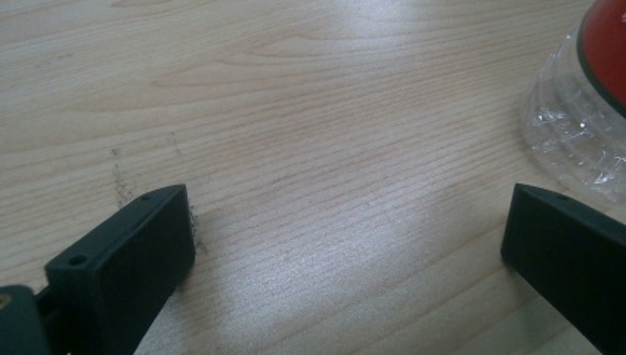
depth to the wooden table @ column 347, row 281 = 0.098 meters
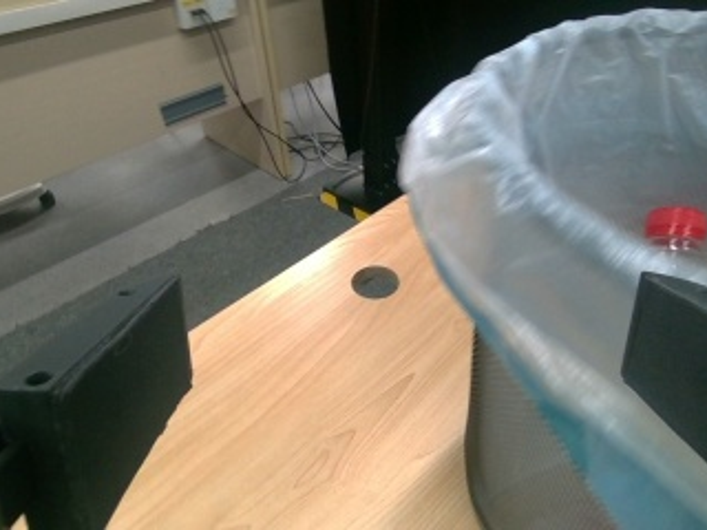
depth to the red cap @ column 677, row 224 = 0.281 meters
